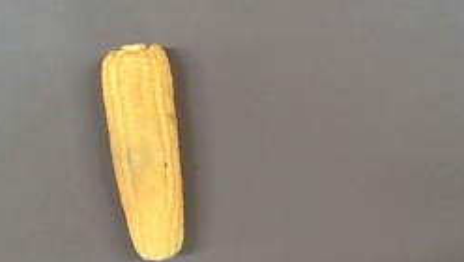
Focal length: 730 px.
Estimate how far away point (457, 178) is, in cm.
55.8
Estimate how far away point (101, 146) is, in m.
0.555
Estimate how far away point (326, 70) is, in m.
0.542
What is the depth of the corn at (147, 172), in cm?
53.0
